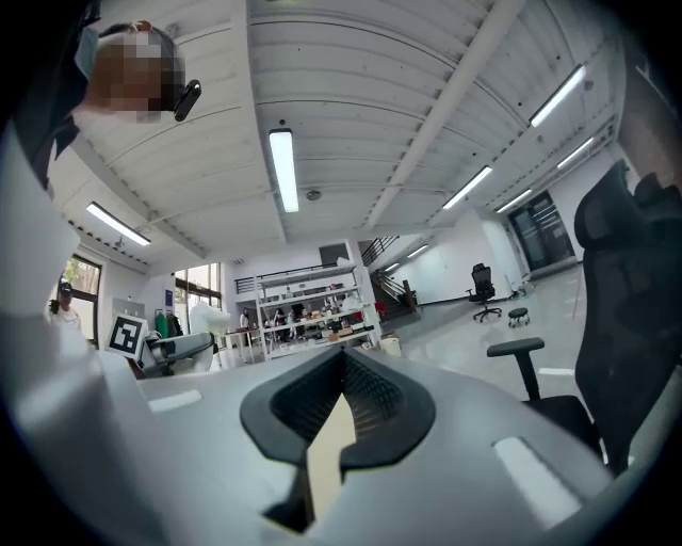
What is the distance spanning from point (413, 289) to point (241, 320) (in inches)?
249.74

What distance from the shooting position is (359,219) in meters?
3.299

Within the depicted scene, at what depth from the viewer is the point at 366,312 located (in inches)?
119.68

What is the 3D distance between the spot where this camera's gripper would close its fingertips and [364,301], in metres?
3.043

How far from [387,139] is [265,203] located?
185.7 centimetres

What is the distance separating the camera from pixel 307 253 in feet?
18.722

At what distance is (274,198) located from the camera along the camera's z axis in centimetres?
194.8

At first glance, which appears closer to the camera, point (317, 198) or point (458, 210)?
point (317, 198)

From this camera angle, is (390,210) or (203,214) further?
(390,210)

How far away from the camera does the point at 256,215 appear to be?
2.332 m

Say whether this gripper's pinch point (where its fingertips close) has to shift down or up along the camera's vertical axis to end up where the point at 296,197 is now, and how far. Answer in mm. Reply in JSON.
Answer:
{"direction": "up", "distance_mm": 906}

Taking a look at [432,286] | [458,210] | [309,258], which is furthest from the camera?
[309,258]

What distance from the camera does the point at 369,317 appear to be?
2.965m

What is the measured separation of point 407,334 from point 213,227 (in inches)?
173.73

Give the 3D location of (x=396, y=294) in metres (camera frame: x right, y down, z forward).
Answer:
(1.859, 0.974, 5.679)

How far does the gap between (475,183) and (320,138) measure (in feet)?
7.805

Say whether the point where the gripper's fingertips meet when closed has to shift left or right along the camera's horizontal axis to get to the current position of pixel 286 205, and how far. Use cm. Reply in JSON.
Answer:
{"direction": "left", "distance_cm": 75.4}

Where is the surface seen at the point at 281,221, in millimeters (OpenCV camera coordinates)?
(-1136, -831, 2662)

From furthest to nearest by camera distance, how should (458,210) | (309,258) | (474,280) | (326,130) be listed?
(309,258), (458,210), (474,280), (326,130)

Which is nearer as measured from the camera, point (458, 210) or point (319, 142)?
point (319, 142)

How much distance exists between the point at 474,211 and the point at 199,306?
16.670 ft

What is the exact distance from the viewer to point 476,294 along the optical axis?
2.991 metres

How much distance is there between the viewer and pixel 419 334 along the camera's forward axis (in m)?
3.181

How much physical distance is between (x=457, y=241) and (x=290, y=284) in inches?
176.73

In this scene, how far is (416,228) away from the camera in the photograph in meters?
3.991

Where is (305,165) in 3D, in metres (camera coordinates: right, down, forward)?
(-0.498, -1.250, 1.732)

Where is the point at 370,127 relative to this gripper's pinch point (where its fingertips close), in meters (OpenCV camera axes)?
(0.268, -1.582, 1.294)
